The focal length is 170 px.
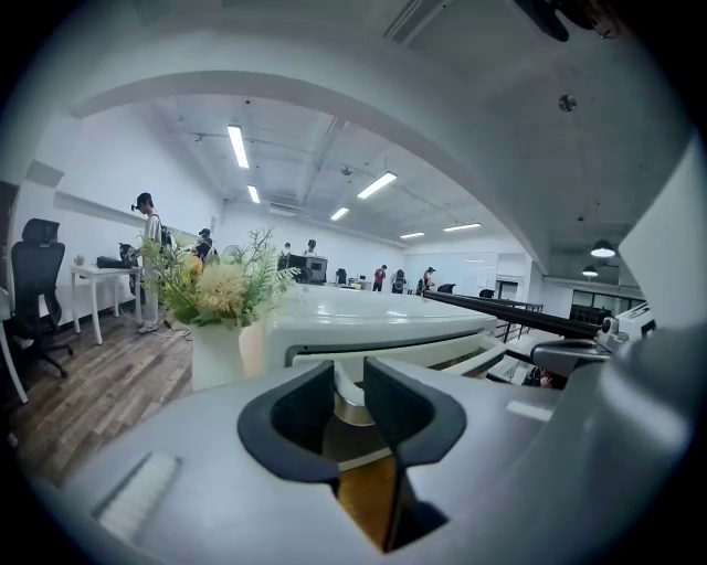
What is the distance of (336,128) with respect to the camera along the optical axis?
224.2 centimetres

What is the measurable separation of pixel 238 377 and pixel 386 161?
155.51 inches

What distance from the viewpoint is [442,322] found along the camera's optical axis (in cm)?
19.4

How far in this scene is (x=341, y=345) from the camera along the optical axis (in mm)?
142

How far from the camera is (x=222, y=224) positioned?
4478 millimetres

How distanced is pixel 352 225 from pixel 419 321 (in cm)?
596.5

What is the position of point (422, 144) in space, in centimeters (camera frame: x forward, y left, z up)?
(103.9, -57.3, 107.8)

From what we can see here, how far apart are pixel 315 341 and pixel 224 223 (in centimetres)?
623.9

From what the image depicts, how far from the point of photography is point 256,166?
3237mm

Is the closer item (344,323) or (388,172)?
(344,323)

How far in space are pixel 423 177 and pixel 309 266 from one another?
3.217m

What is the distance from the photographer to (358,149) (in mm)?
2807

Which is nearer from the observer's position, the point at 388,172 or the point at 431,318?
the point at 431,318

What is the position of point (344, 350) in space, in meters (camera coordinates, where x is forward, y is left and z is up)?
(0.144, 0.006, -0.065)

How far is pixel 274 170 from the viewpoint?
3.499 metres

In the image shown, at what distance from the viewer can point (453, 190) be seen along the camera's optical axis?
3.402 meters

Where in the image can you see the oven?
[376, 313]

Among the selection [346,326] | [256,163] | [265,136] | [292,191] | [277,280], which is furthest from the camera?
[292,191]
